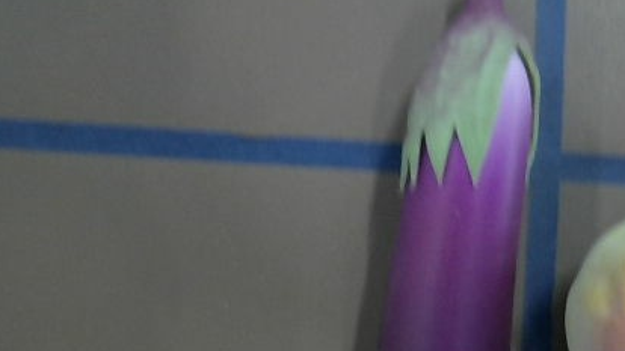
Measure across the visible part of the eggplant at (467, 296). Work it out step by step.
Physical size ≈ 3.7 cm
Endpoints: (389, 293), (516, 298)
Size in pixels = √((516 - 389)² + (298 - 293)²) = 127 px
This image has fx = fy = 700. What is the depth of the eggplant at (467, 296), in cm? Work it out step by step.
Distance = focal length · physical size / size in pixels = 700 · 3.7 / 127 = 20.4 cm
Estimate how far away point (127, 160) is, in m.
0.225
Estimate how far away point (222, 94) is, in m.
0.227
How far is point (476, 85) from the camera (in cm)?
19.2
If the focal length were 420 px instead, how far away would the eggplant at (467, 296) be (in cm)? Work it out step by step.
Distance = focal length · physical size / size in pixels = 420 · 3.7 / 127 = 12.2 cm
